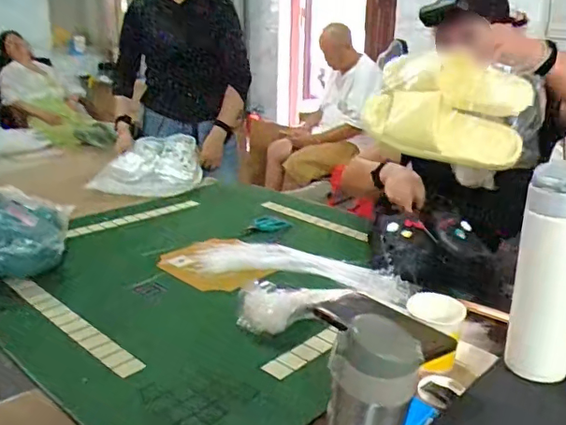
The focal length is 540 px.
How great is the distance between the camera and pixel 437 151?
2.931 feet

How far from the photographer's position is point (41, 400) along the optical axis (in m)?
0.71

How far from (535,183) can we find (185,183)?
3.870ft

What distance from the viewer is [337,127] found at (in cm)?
270.3

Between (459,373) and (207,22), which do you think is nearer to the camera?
(459,373)

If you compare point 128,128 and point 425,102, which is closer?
point 425,102

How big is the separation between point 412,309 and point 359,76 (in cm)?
204.6

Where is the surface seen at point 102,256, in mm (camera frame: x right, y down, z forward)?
(-402, 99, 1203)

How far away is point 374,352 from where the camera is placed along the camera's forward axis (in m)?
0.43

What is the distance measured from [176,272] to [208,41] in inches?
40.78

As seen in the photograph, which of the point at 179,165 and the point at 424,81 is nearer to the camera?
the point at 424,81

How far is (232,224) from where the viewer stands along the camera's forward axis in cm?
173.4

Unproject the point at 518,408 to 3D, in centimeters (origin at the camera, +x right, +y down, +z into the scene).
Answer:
(23.9, 19.9, 54.7)

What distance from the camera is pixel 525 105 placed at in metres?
0.90

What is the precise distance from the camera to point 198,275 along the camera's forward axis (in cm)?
103.2

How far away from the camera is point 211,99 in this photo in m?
1.84

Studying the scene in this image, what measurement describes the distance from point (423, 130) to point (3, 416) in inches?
29.32

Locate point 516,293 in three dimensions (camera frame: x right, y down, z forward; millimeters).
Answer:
(252, 87, 583)

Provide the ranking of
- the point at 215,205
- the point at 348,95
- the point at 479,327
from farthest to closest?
the point at 348,95, the point at 215,205, the point at 479,327

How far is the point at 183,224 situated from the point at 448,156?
0.86 meters

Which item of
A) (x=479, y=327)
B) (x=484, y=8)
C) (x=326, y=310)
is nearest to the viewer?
(x=326, y=310)

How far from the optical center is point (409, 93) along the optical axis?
935 mm

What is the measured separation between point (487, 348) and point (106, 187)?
1.17 m
